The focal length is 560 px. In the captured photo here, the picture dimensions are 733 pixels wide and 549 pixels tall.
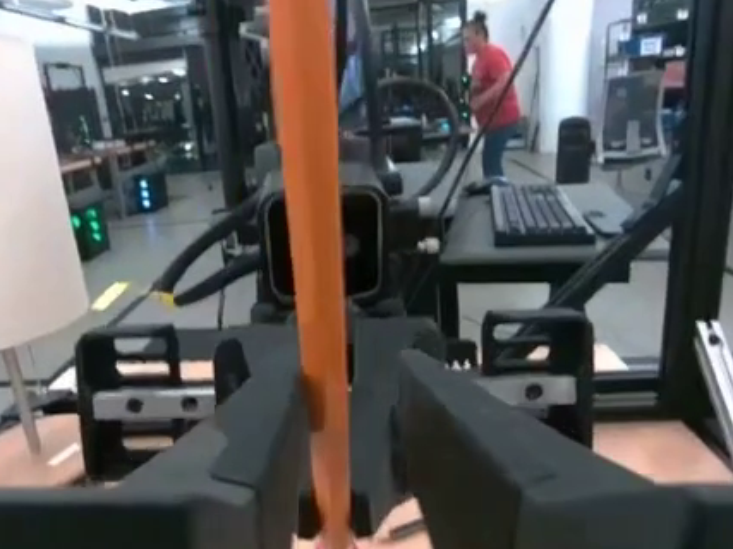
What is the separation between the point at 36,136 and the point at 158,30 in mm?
5136

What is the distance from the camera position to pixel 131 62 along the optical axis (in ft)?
15.86

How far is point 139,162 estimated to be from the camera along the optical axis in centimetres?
503.7

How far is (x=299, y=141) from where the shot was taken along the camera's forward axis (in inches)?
3.12

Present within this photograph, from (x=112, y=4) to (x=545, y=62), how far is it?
12.228 ft

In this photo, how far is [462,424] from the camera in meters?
0.08

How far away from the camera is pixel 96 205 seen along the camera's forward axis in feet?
15.20

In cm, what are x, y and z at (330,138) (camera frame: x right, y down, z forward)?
(-0.5, -2.0, 8.0)

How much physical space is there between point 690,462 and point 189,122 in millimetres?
5209

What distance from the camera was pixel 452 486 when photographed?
0.08m

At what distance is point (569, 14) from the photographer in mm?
4656

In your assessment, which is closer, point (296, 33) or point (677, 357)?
point (296, 33)

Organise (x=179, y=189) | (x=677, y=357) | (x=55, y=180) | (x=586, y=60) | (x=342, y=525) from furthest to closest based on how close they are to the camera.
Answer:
(x=179, y=189) > (x=586, y=60) > (x=677, y=357) > (x=55, y=180) > (x=342, y=525)

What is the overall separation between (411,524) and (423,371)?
1.333 feet

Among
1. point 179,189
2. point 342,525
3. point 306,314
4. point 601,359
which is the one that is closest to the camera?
point 306,314

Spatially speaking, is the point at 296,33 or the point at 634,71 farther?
the point at 634,71

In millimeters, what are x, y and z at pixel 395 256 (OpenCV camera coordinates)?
(11, -7, 227)

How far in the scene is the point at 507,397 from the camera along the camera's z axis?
0.20 metres

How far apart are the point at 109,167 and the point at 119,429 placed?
5.34 m

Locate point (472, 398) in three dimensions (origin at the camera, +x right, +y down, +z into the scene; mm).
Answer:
(15, 18, 85)

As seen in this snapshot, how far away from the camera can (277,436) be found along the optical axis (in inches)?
2.80

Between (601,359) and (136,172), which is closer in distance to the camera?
(601,359)

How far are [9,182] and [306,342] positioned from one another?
0.43 meters
